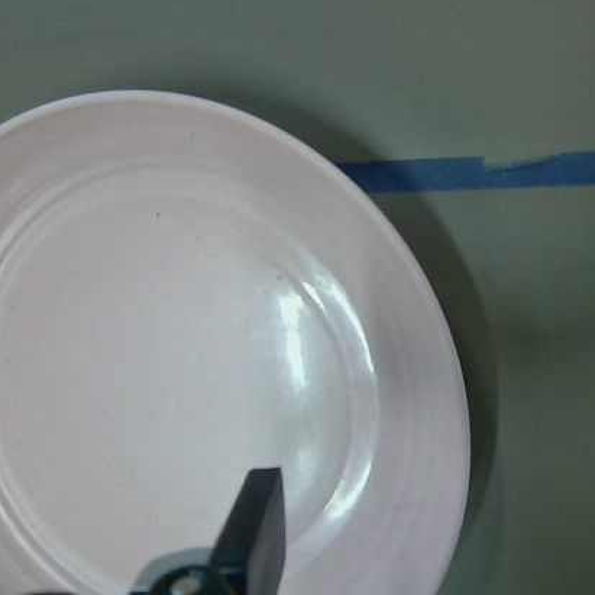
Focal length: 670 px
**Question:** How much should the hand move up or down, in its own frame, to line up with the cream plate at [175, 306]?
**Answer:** up 33 mm

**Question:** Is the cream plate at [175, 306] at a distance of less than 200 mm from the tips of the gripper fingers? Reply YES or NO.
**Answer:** YES

